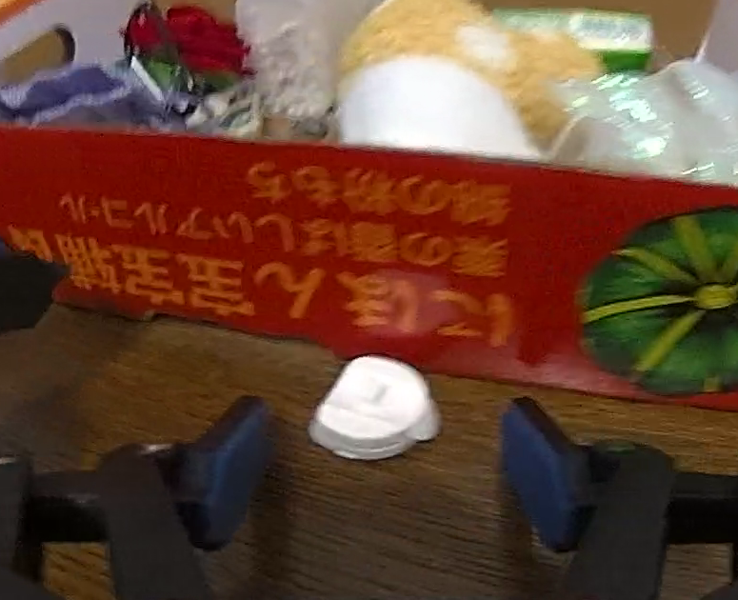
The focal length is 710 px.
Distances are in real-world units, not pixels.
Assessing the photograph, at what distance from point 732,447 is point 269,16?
0.24 m

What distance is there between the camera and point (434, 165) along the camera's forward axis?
0.14 metres

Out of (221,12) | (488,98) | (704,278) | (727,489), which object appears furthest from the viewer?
(221,12)

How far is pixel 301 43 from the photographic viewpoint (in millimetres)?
282

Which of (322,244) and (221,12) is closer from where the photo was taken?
(322,244)

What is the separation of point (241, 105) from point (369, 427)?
151mm

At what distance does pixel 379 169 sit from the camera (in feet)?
0.48

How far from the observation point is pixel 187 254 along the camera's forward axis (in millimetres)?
182

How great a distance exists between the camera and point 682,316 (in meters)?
0.15

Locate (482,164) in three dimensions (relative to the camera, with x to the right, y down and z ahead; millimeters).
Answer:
(23, -27, 139)

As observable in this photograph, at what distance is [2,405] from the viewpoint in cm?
18.8

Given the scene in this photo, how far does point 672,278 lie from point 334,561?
9.7 cm

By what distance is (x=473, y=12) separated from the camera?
211mm

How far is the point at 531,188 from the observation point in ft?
0.46

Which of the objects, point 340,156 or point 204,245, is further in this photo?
point 204,245

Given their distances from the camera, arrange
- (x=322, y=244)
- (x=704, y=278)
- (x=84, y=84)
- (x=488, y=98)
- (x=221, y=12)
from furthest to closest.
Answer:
(x=221, y=12) → (x=84, y=84) → (x=488, y=98) → (x=322, y=244) → (x=704, y=278)

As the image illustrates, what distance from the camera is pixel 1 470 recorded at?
8.3 cm

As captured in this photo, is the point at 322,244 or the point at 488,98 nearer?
the point at 322,244

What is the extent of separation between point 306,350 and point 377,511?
5.7 centimetres

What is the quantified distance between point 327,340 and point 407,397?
0.100 ft

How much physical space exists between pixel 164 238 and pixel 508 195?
9.1 cm

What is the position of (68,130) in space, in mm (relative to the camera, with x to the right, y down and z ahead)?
(-76, -42, 164)

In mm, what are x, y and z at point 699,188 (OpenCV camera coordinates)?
(66, -21, 129)
